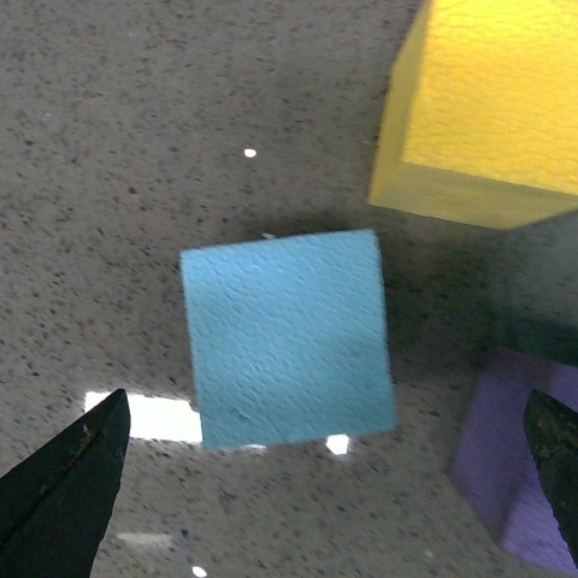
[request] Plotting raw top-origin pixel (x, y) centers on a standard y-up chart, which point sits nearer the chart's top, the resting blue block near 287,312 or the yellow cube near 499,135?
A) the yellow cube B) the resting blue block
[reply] B)
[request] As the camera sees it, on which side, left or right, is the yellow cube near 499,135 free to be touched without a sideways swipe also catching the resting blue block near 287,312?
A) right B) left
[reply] A)
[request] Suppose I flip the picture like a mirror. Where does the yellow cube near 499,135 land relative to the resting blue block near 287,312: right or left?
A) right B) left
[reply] B)
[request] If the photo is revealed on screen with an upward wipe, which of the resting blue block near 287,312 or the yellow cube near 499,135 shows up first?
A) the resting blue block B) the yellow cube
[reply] A)
